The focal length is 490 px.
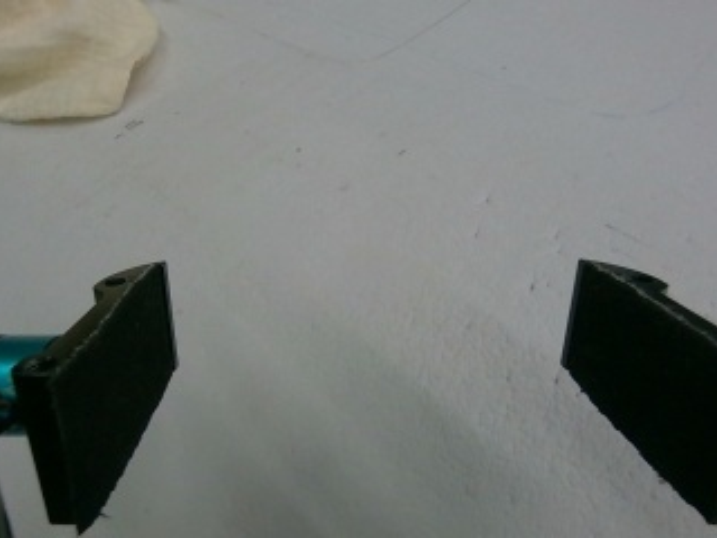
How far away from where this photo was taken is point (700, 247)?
0.583ft

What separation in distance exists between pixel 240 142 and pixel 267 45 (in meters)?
0.09

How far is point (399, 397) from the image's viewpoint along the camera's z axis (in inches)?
5.50

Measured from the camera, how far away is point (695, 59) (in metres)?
0.26

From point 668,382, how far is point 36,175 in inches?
8.98

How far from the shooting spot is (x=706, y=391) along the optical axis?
7.1 centimetres

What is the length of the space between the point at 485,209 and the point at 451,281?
0.04 metres

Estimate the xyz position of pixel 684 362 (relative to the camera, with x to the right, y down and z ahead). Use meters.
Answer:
(0.047, 0.014, 0.075)

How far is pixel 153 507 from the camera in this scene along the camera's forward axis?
119 millimetres

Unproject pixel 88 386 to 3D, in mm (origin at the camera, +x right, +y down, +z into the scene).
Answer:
(-38, 16, 65)

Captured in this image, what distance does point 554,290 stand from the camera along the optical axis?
0.17m

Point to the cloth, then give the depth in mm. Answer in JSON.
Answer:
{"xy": [12, 57], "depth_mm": 226}

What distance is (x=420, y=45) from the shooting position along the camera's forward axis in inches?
10.48

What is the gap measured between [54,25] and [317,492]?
254 mm

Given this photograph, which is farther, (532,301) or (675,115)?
(675,115)

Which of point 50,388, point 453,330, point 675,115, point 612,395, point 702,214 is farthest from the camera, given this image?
point 675,115

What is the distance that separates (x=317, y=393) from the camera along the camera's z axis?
0.458ft

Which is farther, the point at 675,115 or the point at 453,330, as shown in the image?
the point at 675,115
